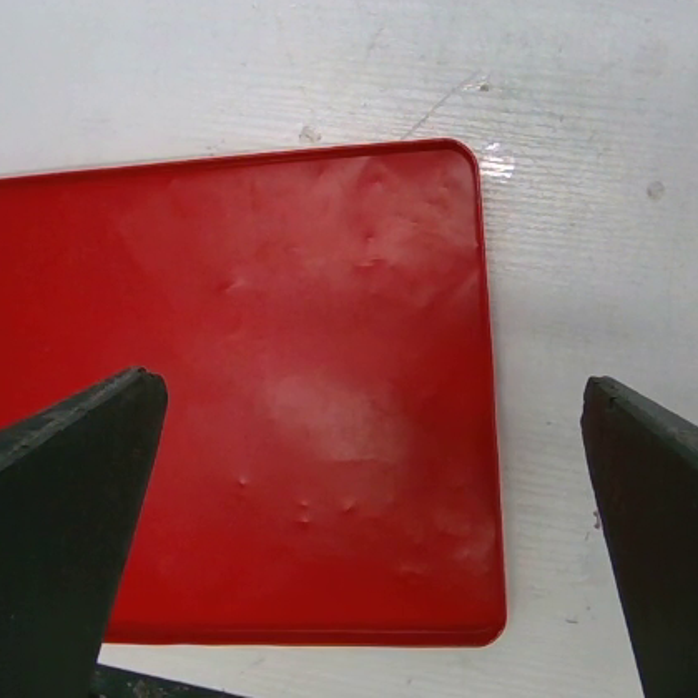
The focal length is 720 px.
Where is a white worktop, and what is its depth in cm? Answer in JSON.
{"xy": [193, 34], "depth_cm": 29.5}
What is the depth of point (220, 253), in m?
0.30
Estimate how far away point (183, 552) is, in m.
0.31
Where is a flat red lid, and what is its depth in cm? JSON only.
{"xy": [206, 384], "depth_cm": 30.3}
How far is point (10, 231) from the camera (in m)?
0.31
